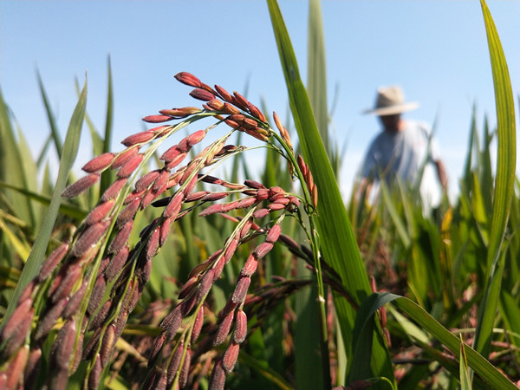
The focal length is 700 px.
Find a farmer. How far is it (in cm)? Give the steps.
Position in the image: (401, 147)
Edges: (380, 87), (426, 204)
Span in pixels = sqrt((426 - 380)^2 + (204 - 87)^2) = 126 px
True span: about 76.1 cm
Depth = focal length * true span / span in pixels = 700 * 76.1 / 126 = 422.8 cm
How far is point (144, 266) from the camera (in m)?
1.22
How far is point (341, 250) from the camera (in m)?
1.37
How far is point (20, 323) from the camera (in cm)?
115.6
